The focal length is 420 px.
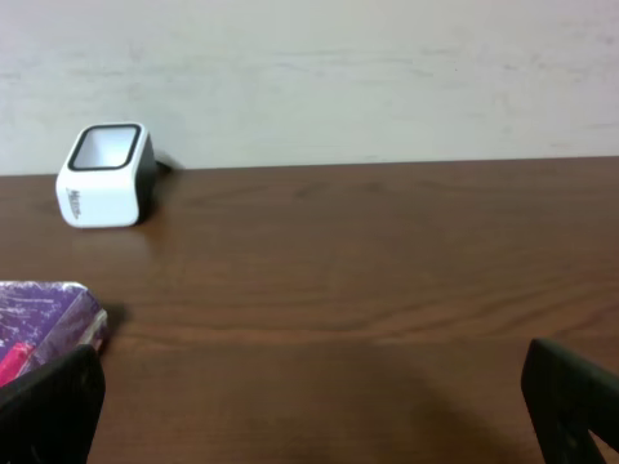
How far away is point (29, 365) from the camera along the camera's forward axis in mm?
244

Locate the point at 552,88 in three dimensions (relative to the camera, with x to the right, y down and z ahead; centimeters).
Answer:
(33.0, -19.5, 56.6)

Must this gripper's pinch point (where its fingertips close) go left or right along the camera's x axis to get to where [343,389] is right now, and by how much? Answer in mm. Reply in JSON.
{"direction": "right", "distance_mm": 24}

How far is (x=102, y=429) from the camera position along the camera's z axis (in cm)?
26.4

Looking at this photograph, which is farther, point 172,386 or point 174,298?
point 174,298

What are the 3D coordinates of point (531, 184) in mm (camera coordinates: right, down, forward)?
(287, -61, 539)

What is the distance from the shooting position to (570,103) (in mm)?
576

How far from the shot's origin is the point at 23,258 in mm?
436

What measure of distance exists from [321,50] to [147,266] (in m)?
0.34

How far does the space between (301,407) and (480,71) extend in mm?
490

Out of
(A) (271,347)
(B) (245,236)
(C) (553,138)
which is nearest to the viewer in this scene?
(A) (271,347)

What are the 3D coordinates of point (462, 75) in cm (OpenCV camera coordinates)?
(20.3, -20.8, 55.5)

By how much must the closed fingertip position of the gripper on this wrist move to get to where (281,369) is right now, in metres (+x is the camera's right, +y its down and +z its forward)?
(-0.019, 0.065, 0.207)

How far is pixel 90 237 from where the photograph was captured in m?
0.46

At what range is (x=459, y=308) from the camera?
0.35 metres

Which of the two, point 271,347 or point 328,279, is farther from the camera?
point 328,279

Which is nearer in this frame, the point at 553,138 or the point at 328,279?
the point at 328,279

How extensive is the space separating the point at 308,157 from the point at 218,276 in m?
0.28

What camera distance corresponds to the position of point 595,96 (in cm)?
57.2

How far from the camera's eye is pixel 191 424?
26.6 centimetres

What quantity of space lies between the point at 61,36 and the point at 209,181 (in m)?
0.26

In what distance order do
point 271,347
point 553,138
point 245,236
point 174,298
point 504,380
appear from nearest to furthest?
point 504,380 < point 271,347 < point 174,298 < point 245,236 < point 553,138

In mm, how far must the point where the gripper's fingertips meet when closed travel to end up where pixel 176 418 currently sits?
213

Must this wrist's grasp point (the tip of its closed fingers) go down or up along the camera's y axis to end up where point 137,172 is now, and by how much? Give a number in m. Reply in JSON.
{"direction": "up", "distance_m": 0.102}

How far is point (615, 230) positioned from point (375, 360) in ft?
1.06

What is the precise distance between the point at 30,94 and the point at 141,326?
0.42 metres

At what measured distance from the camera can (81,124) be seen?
0.58m
